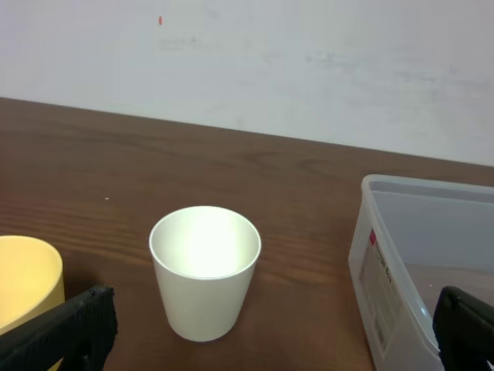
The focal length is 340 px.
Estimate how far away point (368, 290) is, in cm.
27.7
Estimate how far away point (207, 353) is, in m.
0.250
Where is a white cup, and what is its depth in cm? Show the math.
Position in the image: (205, 242)
Opposite edges: (196, 206), (225, 333)
Size in the image = √((225 − 196)² + (333 − 206)²) = 130 px
Real size ≈ 10.0 cm
Depth = focal length × real size ÷ size in the image = 340 × 10.0 ÷ 130 = 26.2 cm
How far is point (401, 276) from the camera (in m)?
0.206
